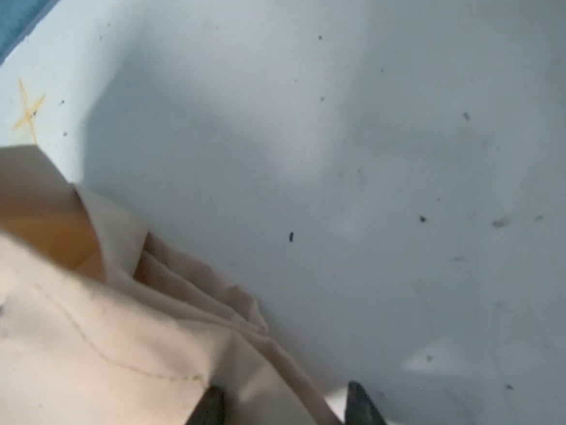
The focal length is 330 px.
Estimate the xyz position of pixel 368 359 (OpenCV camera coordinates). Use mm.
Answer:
(26, 41, 98)

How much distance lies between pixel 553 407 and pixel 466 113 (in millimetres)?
70

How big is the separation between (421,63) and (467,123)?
0.064 ft

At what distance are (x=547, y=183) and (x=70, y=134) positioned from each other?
0.613 feet

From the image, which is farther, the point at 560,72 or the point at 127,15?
the point at 127,15

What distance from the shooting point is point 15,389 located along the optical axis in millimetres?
141

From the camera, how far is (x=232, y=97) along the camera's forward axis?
11.6cm

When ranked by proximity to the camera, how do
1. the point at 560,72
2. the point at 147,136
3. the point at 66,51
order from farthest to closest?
the point at 66,51 → the point at 147,136 → the point at 560,72

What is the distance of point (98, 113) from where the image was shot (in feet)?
0.484

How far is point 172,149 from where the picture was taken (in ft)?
0.422

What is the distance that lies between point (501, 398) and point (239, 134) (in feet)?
0.341

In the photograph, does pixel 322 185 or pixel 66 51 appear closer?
pixel 322 185

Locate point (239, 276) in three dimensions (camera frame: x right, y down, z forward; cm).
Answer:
(-1.6, 2.2, 11.7)

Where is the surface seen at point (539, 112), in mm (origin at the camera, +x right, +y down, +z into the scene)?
(61, -22, 79)

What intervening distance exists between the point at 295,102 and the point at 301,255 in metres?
0.046

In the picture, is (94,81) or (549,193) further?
(94,81)

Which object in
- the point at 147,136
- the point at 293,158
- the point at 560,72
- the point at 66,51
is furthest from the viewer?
the point at 66,51

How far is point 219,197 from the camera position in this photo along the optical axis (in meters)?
0.120

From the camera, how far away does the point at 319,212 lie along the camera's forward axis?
0.103 meters

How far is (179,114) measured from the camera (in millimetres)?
126

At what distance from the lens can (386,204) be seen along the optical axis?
95 millimetres

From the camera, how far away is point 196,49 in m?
0.121
